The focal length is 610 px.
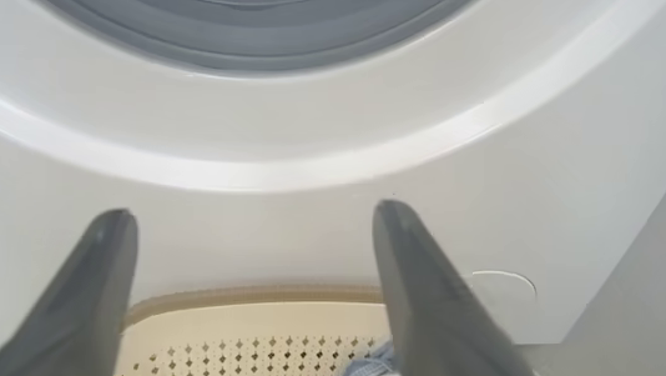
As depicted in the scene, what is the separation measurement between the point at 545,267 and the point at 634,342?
0.182m

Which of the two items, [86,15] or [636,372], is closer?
[86,15]

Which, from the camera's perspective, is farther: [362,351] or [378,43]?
[362,351]

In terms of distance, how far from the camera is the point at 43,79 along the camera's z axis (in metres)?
0.319

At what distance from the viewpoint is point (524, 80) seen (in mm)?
364

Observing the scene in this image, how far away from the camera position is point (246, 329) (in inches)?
17.51

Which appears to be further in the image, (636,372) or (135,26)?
(636,372)

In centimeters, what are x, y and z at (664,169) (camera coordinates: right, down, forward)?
(21.8, -1.3, 42.6)

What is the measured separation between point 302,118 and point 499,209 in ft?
0.506

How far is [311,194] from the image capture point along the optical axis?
39.2 cm

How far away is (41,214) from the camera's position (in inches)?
14.47

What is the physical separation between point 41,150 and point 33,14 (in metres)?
0.079

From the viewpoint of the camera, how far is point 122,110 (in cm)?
34.4

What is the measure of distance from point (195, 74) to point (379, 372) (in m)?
0.246

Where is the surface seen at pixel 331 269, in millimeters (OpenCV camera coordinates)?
(-2, 58, 448)

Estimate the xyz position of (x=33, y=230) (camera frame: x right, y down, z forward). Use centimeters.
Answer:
(-18.9, 2.8, 37.6)

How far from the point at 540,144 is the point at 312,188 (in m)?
0.143

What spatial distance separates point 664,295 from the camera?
65.2cm

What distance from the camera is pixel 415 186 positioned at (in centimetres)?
40.2

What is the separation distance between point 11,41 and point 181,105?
9.8cm

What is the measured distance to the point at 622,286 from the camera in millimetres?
651
